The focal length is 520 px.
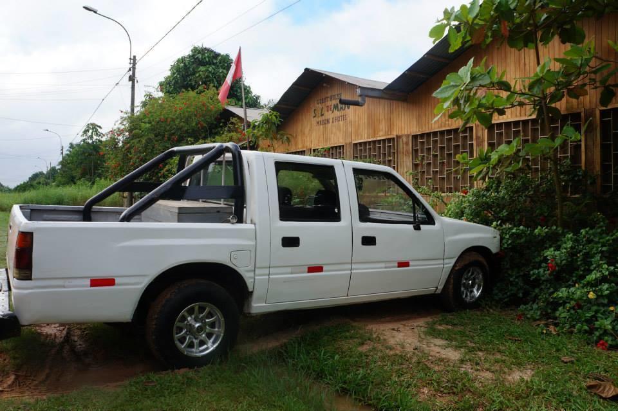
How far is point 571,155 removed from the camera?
7852 millimetres

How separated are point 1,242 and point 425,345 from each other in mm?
10790

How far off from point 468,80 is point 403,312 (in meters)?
2.81

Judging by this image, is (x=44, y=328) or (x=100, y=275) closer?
(x=100, y=275)

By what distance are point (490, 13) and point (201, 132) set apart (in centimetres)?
1372

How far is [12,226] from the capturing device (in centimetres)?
424

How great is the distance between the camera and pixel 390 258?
530cm

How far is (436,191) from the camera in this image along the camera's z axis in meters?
9.88

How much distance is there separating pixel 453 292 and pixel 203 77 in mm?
28569

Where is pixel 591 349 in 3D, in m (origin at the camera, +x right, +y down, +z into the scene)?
(2.67, 1.36, 4.88)

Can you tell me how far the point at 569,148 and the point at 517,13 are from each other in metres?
2.64

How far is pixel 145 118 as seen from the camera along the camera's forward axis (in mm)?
18000

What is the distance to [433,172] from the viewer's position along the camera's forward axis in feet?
33.6

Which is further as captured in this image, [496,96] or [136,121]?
[136,121]

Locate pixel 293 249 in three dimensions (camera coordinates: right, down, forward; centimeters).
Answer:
(-14, 39, 461)

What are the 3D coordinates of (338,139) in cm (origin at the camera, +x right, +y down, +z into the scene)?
(75, -169, 1321)

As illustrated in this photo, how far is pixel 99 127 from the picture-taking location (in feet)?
113

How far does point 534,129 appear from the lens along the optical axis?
8.34 meters

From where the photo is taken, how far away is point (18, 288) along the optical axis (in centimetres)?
354

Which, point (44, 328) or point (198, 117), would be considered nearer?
point (44, 328)

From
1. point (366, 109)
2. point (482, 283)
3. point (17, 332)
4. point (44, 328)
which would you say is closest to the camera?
point (17, 332)

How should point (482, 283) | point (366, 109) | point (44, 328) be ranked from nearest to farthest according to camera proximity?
point (44, 328) < point (482, 283) < point (366, 109)

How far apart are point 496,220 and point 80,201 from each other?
20038 mm
